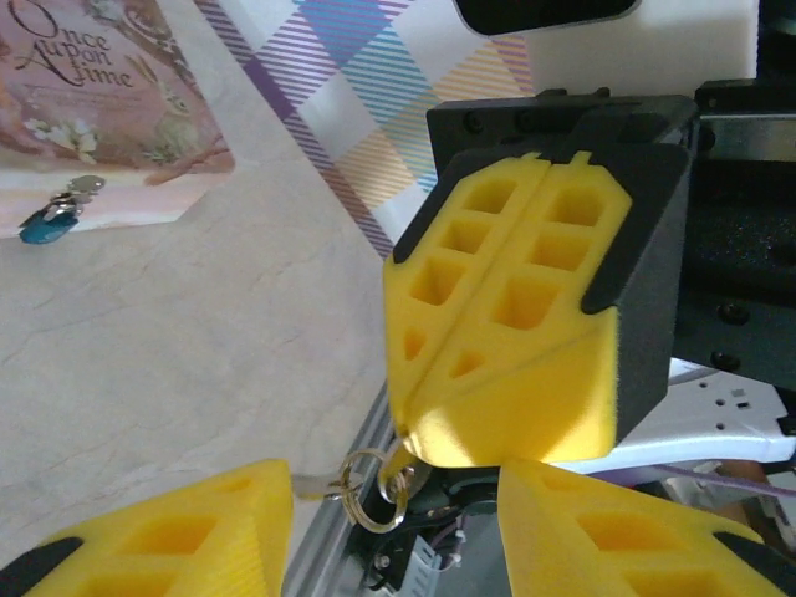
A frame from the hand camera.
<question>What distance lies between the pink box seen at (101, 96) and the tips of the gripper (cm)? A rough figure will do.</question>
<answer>~34 cm</answer>
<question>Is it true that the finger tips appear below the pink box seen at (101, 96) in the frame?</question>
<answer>yes</answer>
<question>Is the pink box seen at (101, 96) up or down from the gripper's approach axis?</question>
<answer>up</answer>
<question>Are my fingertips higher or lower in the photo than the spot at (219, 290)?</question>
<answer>lower</answer>
